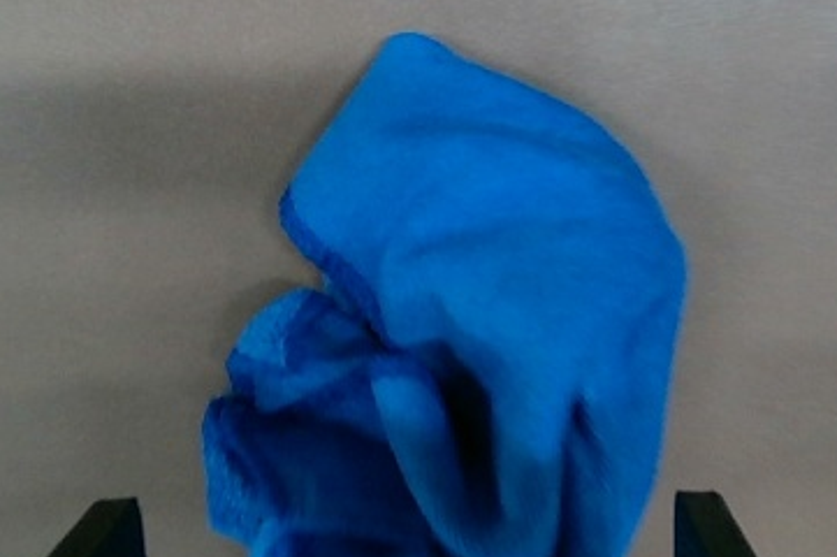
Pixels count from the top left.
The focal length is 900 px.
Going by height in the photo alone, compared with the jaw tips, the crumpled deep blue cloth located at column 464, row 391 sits higher.
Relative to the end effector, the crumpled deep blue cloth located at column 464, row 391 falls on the right.
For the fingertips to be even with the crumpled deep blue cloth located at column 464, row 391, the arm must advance 0.010 meters.
